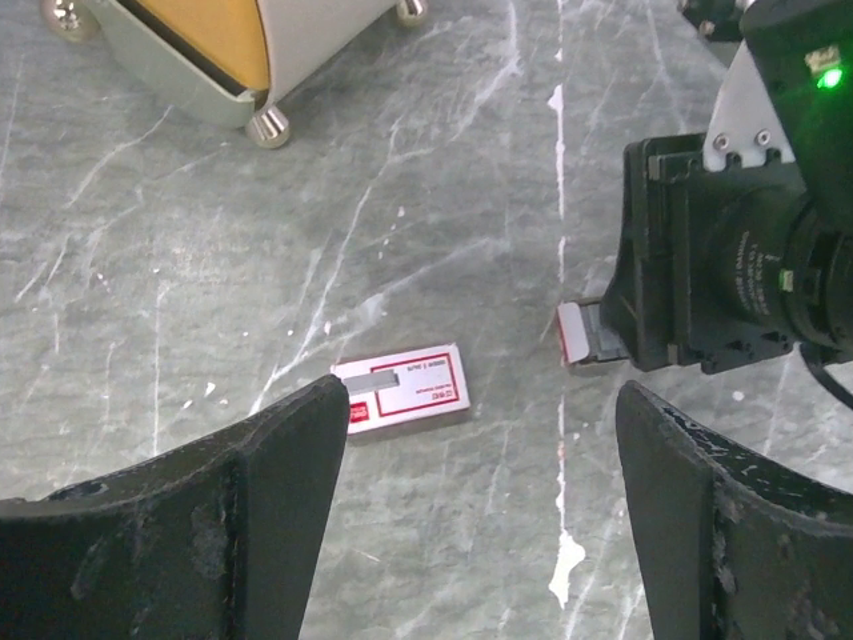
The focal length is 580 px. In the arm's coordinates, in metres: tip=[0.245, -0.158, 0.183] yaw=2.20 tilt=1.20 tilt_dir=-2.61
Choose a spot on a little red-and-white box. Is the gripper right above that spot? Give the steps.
Little red-and-white box: pixel (428, 394)
Spot straight below the gripper: (418, 448)
Offset right in the picture ≈ 0.002 m
Offset up in the picture ≈ 0.027 m
Picture right, in the arm's axes = (cos(yaw), sin(yaw)) = (cos(2.20), sin(2.20)) = (-0.589, 0.808)
Picture up, in the arm's axes = (-sin(yaw), cos(yaw)) = (-0.808, -0.589)
Move = offset right × picture right + offset up × picture up = 0.002 × (-0.589, 0.808) + 0.027 × (-0.808, -0.589) = (-0.023, -0.014) m
New position = tip + move = (0.245, -0.158) + (-0.023, -0.014) = (0.222, -0.172) m
Length of the move = √((-0.023)² + (-0.014)²) = 0.027 m
Lined up (within 0.02 m)? 0.027 ≥ 0.02, so no
